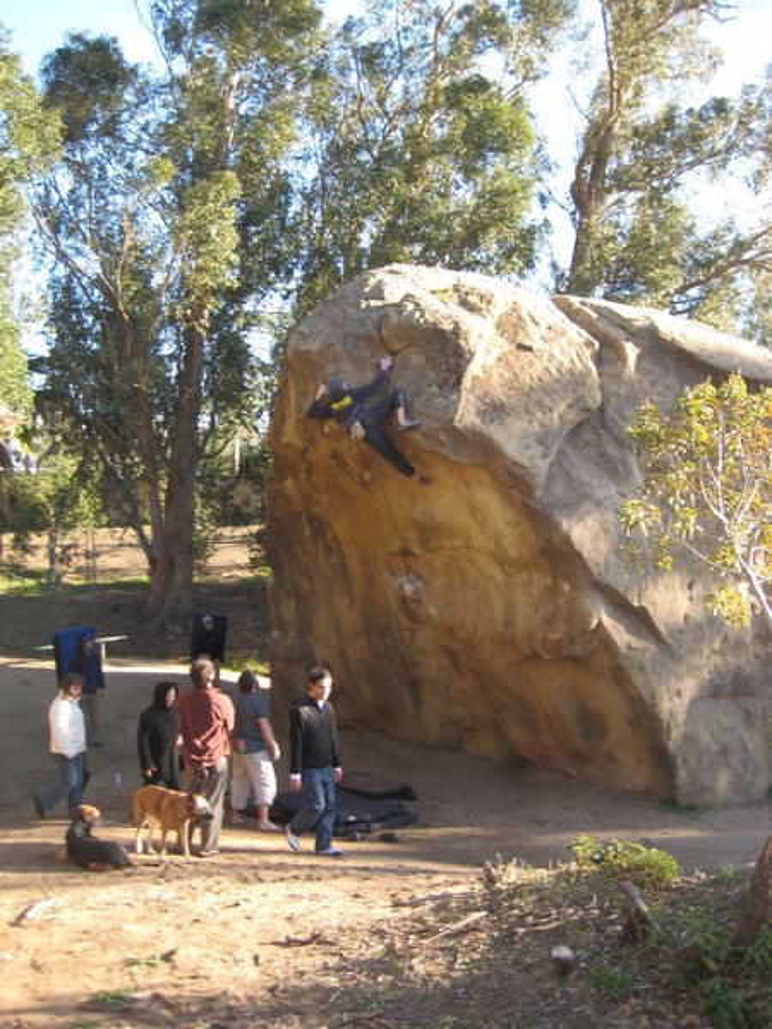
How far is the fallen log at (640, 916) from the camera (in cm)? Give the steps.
Edges: (622, 882), (645, 939)
Physical size ≈ 31.6 cm
Apparent size = √((645 − 622)² + (939 − 882)²) = 61 px
Focal length ≈ 1100 px
Depth = focal length × physical size ÷ apparent size = 1100 × 31.6 ÷ 61 = 569.8 cm
